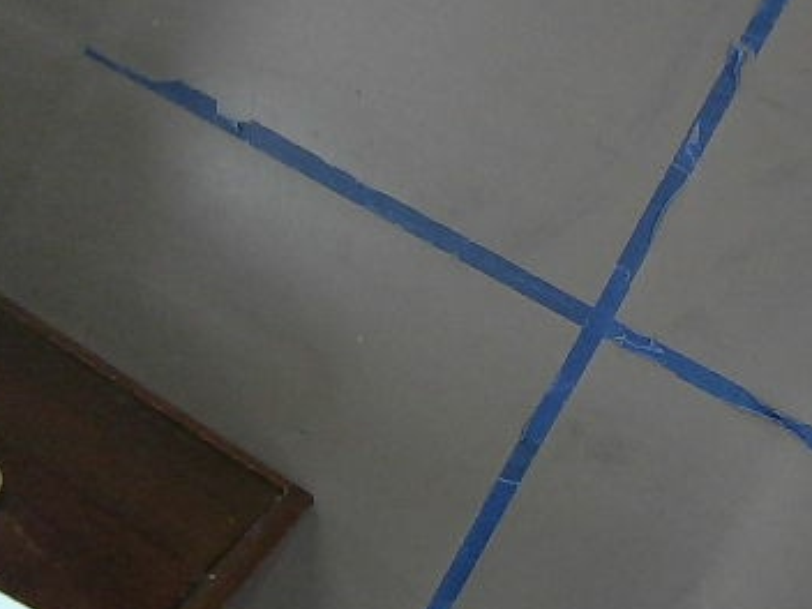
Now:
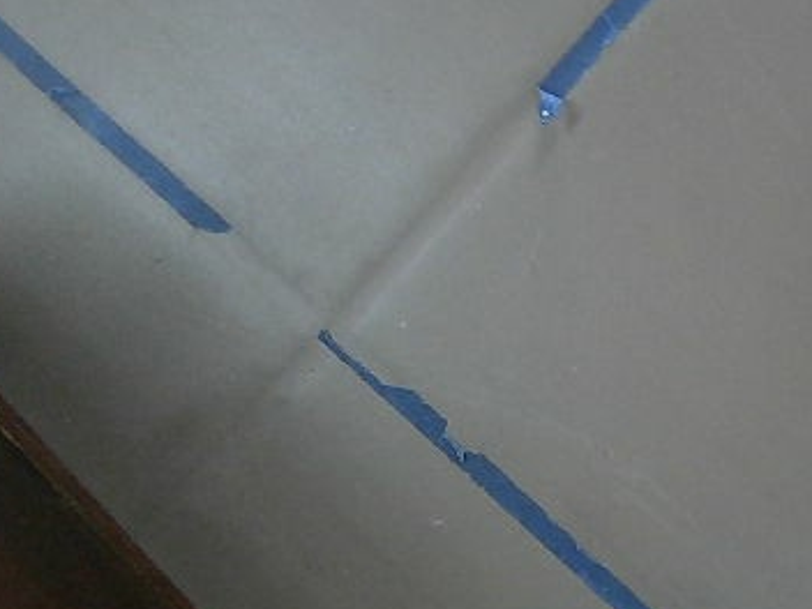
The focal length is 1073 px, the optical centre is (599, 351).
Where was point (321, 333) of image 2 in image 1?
[87, 46]
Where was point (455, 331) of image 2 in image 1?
[201, 14]
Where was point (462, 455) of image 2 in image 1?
[237, 124]
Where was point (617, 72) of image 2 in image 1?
out of view
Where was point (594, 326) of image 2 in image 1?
out of view
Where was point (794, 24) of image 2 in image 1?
out of view
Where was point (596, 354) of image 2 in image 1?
[327, 4]
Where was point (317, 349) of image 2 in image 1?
[87, 61]
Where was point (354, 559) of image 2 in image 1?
[171, 241]
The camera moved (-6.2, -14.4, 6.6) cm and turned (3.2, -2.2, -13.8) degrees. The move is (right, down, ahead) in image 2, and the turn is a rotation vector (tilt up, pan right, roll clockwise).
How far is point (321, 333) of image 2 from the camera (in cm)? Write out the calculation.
Same point in image 1: (87, 46)
Lens distortion: small
Without the rotation = (87, 46) rotated by (-3.2, 2.2, 13.8) degrees = (221, 9)
Disparity in y = 9 - 333 = -324 px
Pixels from centre = 9 - 351 = -342 px
Depth = (focal length * move down - pixels from centre * move ahead) / disparity = (1073 * (-14.4) - (-342) * 6.6) / (-324) = (-15451.2 - (-2257.2)) / (-324) = -13194 / (-324) = 40.7 cm
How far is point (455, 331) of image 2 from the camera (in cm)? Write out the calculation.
Same point in image 1: (201, 14)
Lens distortion: small
Without the rotation = (201, 14) rotated by (-3.2, 2.2, 13.8) degrees = (335, 5)
Disparity in y = 5 - 331 = -326 px
Pixels from centre = 5 - 351 = -346 px
Depth = (focal length * move down - pixels from centre * move ahead) / disparity = (1073 * (-14.4) - (-346) * 6.6) / (-326) = (-15451.2 - (-2283.6)) / (-326) = -13167.6 / (-326) = 40.4 cm
